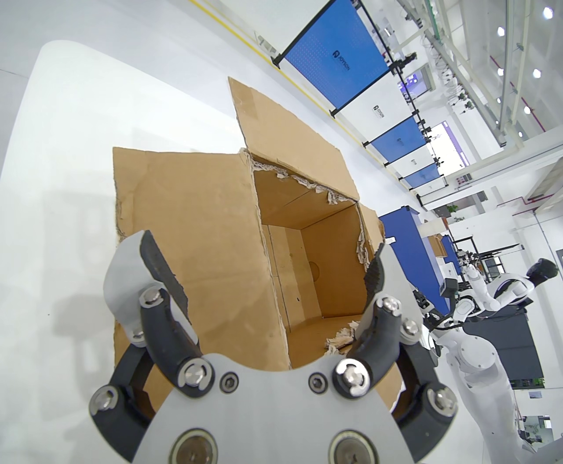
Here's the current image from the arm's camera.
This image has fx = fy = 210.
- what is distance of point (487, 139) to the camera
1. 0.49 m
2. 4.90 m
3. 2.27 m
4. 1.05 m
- 2
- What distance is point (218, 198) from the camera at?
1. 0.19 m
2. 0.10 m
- 1
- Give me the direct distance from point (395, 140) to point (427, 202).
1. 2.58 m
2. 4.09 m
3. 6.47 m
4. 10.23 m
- 1
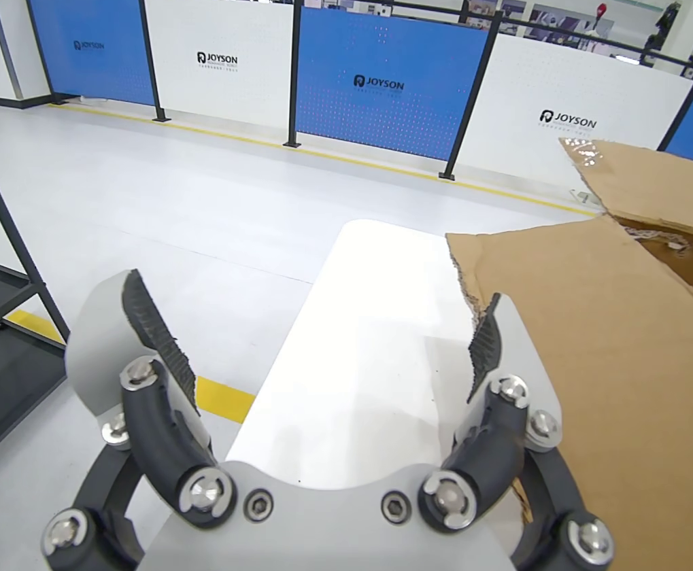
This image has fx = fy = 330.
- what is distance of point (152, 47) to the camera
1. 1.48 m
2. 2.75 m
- 2
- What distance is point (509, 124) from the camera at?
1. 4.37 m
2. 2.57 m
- 2
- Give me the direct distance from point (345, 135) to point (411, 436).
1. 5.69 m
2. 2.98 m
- 2
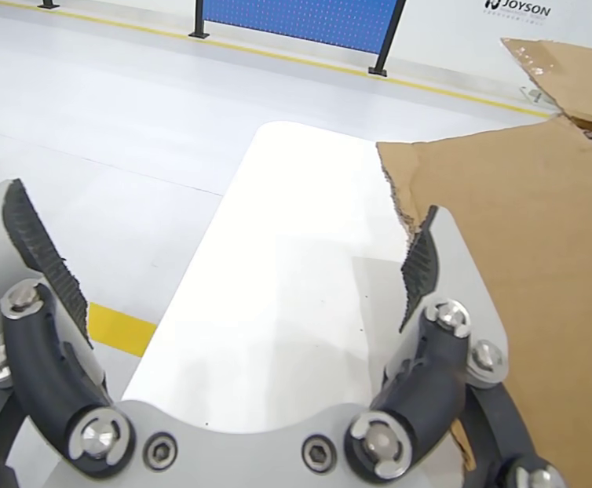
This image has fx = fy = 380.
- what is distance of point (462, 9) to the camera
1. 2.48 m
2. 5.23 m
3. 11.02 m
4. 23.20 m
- 1
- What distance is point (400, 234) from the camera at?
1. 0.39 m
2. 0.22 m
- 1
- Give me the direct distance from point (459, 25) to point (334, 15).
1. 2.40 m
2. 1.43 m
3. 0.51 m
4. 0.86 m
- 4
